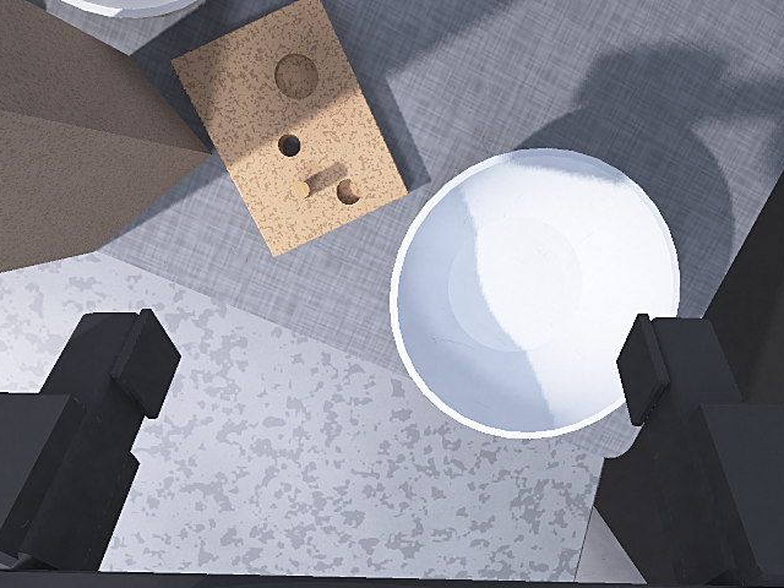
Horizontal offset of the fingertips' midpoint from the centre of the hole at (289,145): 6.5 cm
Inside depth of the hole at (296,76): 0.5 cm
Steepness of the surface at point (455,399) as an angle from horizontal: 71 degrees
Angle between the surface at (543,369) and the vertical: 47 degrees
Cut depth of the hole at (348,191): 0.6 cm
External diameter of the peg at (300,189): 0.7 cm
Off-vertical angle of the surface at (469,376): 41 degrees
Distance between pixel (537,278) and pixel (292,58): 15.1 cm
